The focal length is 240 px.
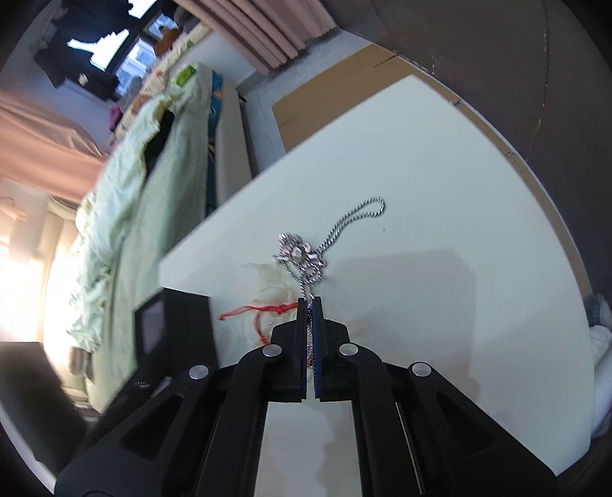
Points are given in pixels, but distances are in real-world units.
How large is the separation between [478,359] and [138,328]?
35.0cm

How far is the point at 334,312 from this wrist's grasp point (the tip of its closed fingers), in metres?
0.040

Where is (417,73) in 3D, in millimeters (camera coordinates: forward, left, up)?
(687, -448, 691)

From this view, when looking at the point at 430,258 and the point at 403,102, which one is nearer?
the point at 430,258

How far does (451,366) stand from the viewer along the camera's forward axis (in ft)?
0.350

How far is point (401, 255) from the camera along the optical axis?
0.479 ft

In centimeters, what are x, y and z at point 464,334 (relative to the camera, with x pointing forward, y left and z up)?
(10.9, -9.3, -5.3)

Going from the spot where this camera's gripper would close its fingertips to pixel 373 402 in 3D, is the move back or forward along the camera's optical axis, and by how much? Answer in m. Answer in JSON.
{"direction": "back", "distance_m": 0.075}

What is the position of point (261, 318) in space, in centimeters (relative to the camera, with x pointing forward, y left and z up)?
(17.9, 3.6, -5.9)

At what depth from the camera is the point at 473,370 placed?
9.7 cm

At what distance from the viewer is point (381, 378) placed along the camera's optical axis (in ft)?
0.208

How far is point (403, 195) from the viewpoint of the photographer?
155mm

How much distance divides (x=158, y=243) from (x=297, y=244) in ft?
1.148

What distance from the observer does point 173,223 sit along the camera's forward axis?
43.2 centimetres

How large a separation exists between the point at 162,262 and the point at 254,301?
9.91 inches

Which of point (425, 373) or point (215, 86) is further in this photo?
point (215, 86)

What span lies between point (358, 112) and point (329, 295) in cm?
17.1

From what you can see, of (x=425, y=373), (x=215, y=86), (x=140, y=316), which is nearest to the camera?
(x=425, y=373)

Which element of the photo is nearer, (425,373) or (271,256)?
(425,373)

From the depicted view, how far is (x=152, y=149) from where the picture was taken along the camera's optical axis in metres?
0.596

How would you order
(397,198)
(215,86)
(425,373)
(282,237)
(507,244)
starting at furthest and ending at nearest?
1. (215,86)
2. (282,237)
3. (397,198)
4. (507,244)
5. (425,373)

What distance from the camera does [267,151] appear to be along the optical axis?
3.416 ft

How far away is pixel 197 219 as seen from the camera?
0.501 meters

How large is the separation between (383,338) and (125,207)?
2.520 feet

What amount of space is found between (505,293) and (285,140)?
3.416ft

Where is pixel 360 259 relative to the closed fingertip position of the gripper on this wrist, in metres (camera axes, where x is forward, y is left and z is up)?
(0.033, -0.037, 0.026)

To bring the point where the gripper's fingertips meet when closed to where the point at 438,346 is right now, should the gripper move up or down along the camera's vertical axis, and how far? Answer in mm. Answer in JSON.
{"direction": "down", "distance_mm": 25}
